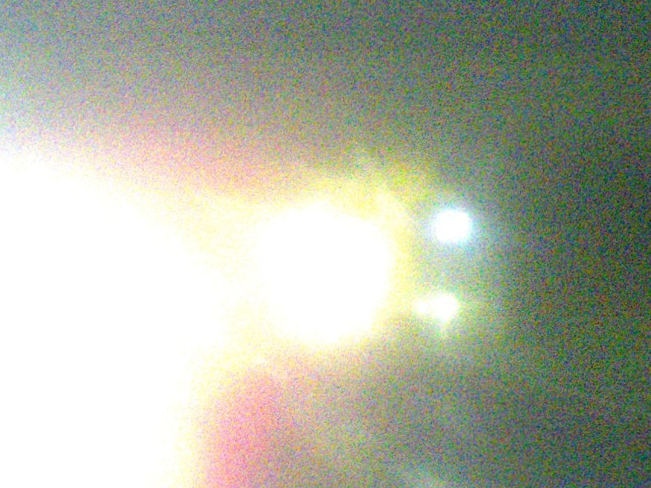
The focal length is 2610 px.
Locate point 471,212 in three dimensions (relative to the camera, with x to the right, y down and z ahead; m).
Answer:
(3.19, -0.67, 57.54)

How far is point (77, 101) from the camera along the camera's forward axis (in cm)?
6289

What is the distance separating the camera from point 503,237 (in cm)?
5752

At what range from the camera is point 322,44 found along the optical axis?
57440 millimetres

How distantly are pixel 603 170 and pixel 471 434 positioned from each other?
6.39m

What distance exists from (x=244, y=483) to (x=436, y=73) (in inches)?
1239

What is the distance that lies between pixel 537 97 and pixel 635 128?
2.22m

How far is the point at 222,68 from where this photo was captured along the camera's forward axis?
6081 cm

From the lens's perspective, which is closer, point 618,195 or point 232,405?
point 232,405

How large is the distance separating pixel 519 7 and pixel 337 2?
3.96 metres

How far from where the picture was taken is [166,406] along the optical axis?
26740 mm

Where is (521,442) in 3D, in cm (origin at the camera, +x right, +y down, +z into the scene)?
(430, 433, 5741)

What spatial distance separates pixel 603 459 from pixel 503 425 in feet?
7.41

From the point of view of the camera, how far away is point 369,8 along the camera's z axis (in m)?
57.5

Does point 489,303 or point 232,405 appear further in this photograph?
point 489,303

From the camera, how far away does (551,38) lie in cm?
5722

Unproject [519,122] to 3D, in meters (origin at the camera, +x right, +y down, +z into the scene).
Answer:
(4.24, -2.64, 57.42)

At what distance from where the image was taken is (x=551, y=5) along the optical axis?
188ft

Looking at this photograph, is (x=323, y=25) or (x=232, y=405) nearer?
(x=232, y=405)

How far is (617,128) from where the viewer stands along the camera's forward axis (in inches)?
2251

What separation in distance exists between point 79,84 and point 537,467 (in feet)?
48.2
